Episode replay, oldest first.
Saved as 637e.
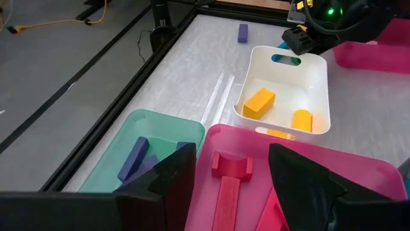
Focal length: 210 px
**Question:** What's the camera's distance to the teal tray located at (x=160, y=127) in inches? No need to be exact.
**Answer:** Maybe 14 inches.

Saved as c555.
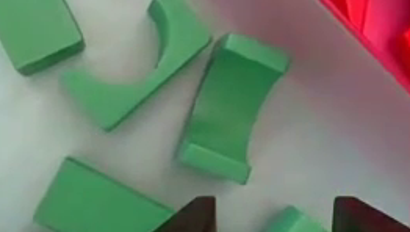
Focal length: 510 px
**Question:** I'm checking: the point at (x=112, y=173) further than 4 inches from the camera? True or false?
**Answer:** True.

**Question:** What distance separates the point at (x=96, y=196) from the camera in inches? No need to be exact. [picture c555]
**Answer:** Around 9 inches.

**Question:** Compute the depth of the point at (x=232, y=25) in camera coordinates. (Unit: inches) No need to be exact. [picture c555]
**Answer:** That's 10 inches.

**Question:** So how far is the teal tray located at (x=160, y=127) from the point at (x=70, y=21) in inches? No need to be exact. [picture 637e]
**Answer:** It's about 111 inches.

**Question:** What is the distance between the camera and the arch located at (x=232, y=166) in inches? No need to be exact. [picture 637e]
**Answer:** 13 inches from the camera.

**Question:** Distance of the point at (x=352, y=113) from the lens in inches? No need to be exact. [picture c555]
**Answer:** About 10 inches from the camera.

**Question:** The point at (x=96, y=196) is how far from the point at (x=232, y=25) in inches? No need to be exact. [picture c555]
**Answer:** They're about 4 inches apart.

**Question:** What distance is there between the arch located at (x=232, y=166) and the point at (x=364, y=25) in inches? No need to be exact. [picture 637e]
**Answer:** Best guess: 11 inches.

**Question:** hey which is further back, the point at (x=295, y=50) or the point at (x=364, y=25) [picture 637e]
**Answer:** Probably the point at (x=295, y=50).

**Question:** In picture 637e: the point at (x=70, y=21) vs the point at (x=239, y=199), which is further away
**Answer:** That would be the point at (x=70, y=21).

